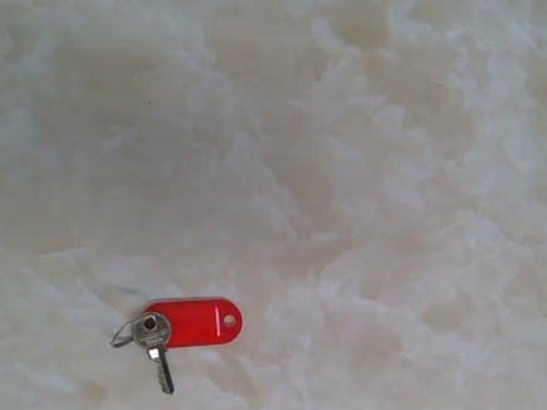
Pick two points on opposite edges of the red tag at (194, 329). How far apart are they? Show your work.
Physical size ≈ 2.2 cm
Edges: (193, 300), (196, 345)
Size in the image = √((196 - 193)² + (345 - 300)²) = 45 px
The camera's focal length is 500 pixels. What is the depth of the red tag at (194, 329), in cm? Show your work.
Depth = focal length × physical size / size in the image = 500 × 2.2 / 45 = 24.4 cm
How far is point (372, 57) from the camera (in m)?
0.292
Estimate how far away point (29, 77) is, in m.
0.250
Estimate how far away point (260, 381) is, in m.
0.242
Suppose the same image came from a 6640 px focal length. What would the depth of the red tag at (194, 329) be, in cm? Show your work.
Depth = focal length × physical size / size in the image = 6640 × 2.2 / 45 = 324.6 cm
